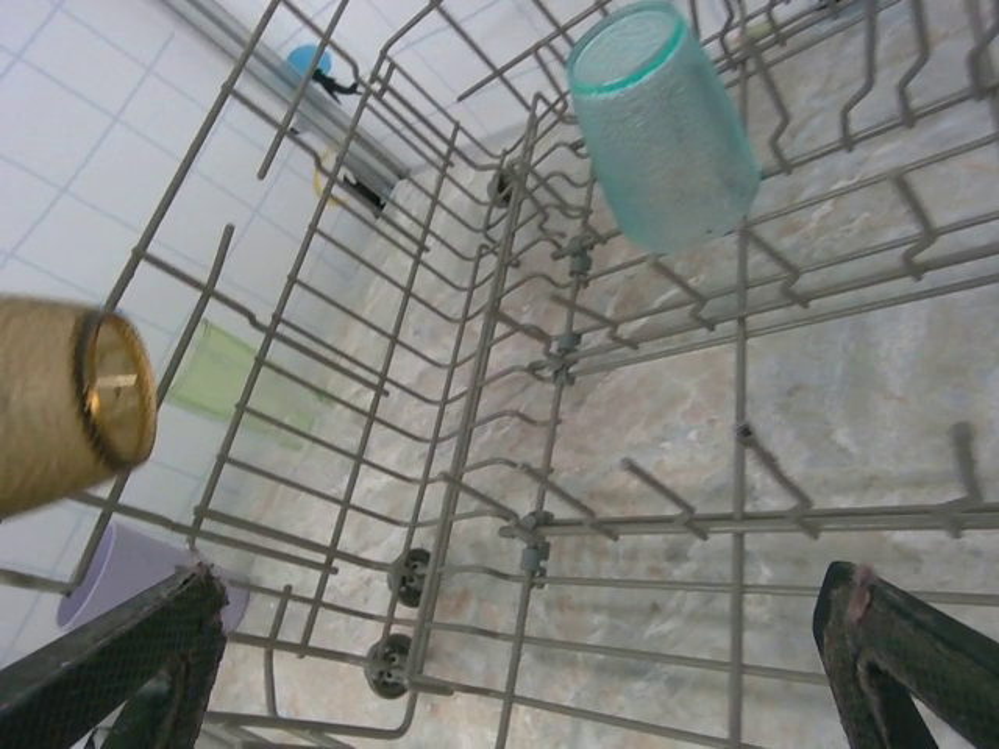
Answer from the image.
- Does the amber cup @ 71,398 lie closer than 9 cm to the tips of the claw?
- No
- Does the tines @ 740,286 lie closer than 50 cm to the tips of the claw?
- Yes
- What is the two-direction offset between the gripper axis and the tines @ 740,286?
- Right by 12.7 cm, down by 3.2 cm
